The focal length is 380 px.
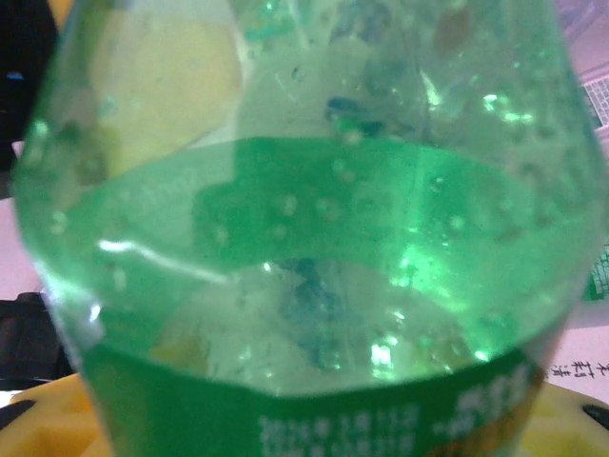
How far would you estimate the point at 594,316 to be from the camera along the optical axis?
0.162m

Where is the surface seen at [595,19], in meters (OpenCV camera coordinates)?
(0.194, -0.139, 0.247)

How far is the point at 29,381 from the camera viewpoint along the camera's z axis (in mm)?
323

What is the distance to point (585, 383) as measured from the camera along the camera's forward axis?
154 millimetres

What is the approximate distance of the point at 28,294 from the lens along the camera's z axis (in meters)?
0.357

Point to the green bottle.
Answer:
(304, 287)

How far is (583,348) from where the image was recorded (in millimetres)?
157

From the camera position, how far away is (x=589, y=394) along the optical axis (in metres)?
0.151

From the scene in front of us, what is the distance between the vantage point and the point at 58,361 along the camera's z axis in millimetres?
343

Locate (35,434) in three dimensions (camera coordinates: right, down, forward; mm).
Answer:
(-40, 30, 55)

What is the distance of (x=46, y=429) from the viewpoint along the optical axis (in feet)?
0.184
